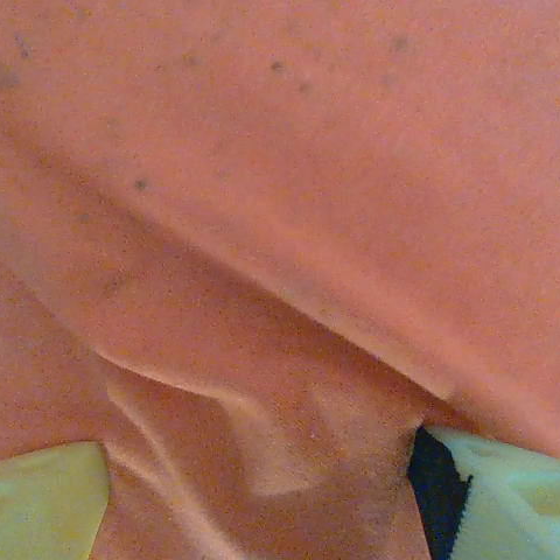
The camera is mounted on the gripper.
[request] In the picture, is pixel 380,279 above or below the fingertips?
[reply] Above.
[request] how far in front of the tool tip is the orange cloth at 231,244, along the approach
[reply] Roughly 1.2 centimetres.
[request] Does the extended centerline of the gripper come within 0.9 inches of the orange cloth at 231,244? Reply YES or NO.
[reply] NO
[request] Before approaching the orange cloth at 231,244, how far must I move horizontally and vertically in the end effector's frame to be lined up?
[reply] 0.5 centimetres to the left, 4.0 centimetres up.
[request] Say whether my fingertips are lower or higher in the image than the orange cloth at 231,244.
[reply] Lower.
